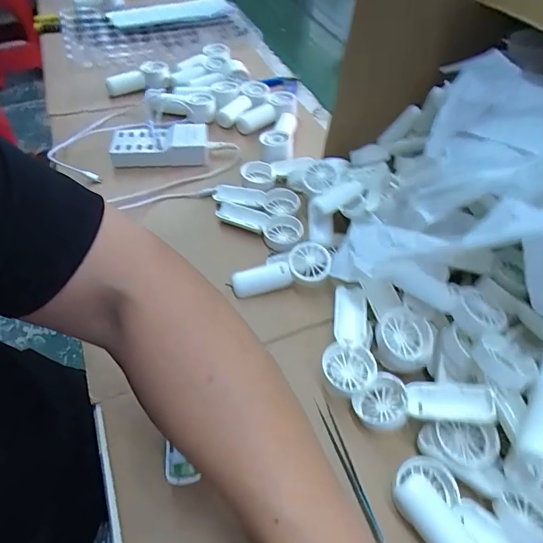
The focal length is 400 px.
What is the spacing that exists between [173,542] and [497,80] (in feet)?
1.60

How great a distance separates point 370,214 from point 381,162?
0.08 m

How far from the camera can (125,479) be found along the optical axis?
1.111 ft

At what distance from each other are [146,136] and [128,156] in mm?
41

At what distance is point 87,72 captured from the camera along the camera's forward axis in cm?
75.5

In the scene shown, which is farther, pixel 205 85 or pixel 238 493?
pixel 205 85

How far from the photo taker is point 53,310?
9.32 inches

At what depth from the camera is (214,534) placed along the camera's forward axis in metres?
0.31

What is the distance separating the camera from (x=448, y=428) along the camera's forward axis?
13.18 inches

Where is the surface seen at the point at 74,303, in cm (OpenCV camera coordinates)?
(-11.6, 1.9, 23.4)

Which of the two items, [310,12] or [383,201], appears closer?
[383,201]

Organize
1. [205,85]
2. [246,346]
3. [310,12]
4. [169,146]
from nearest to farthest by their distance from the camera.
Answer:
[246,346]
[169,146]
[205,85]
[310,12]

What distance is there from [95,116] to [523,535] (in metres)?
0.80

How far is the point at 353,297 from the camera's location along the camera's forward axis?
1.340 ft

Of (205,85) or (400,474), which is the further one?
(205,85)

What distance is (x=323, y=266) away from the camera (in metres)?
0.43

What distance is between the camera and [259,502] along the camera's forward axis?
0.673ft

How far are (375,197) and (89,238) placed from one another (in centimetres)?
32.2

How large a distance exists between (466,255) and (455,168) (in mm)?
80

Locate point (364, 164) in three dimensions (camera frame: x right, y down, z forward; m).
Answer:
(0.114, -0.131, 0.489)

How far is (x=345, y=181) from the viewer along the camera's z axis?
47.4cm

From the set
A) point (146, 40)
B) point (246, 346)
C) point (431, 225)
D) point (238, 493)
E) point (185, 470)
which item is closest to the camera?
point (238, 493)

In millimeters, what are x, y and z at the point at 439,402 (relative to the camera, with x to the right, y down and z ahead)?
(140, 109, 332)
